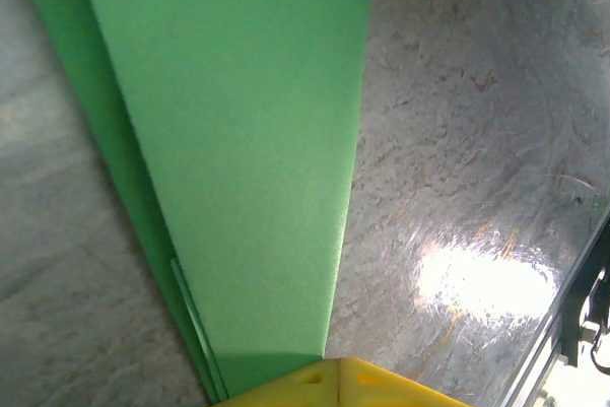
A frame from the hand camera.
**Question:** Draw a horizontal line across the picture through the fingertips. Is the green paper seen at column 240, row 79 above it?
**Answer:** yep

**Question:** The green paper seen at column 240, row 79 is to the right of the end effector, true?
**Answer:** nope

